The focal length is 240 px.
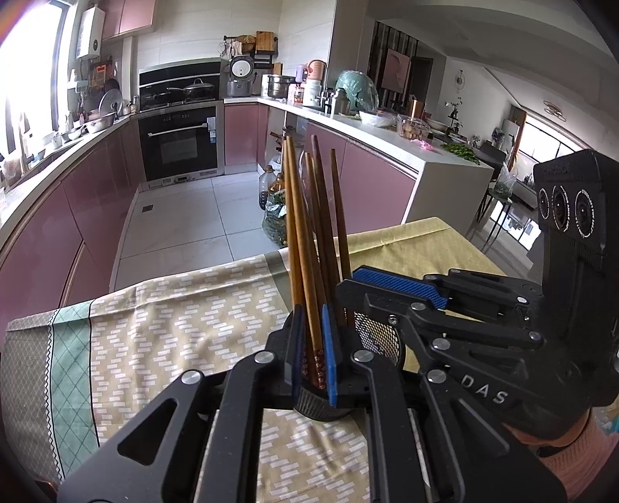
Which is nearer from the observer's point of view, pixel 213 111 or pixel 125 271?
pixel 125 271

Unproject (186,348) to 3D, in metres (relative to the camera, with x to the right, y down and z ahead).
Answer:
(-0.137, 0.107, 0.218)

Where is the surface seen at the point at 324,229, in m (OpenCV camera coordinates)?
(0.008, -0.014, 0.163)

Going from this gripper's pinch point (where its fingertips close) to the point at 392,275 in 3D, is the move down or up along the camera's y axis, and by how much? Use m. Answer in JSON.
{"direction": "up", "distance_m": 0.020}

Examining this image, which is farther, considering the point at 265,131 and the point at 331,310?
the point at 265,131

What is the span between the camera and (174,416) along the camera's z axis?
0.153ft

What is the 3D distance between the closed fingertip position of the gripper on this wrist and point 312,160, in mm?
102

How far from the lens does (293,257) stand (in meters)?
0.15

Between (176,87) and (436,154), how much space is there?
93.25 inches

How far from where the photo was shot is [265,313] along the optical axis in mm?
272

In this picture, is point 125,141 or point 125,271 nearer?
point 125,271

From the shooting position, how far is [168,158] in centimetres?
185.0

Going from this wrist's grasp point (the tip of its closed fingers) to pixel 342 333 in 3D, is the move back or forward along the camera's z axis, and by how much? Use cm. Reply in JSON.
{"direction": "back", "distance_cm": 3.1}

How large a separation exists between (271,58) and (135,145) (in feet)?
5.70

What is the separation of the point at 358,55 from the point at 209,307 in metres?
2.00

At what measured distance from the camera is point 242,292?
0.29m

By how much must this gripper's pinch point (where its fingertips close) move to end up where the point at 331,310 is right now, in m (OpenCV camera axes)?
(0.010, -0.006, -0.018)

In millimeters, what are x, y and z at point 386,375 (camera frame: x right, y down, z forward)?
(24, 41, 68)

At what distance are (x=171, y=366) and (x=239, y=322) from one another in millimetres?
97

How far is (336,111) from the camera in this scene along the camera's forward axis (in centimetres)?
117.8

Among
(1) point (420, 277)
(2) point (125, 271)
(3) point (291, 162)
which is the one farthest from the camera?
(2) point (125, 271)

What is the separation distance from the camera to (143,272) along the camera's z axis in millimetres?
1178

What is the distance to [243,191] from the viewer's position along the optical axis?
6.633 feet

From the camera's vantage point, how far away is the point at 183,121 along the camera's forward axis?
1703 mm

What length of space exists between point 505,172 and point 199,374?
2.62 metres

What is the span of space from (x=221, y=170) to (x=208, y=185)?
0.26 metres

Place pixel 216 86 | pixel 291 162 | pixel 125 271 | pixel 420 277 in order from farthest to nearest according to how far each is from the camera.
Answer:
1. pixel 216 86
2. pixel 125 271
3. pixel 420 277
4. pixel 291 162
